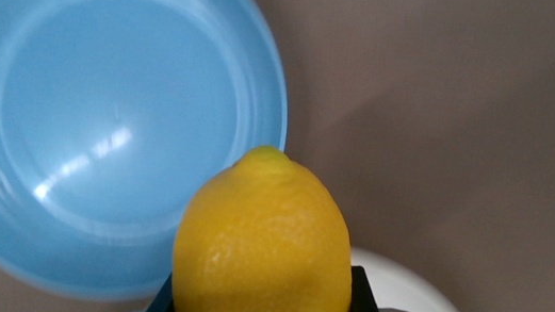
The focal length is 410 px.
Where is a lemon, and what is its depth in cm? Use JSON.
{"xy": [262, 276], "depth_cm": 11.1}
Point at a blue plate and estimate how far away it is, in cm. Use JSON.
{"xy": [117, 69], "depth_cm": 22.8}
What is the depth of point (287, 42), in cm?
23.7
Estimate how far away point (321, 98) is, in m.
0.239
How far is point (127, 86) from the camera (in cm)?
22.9
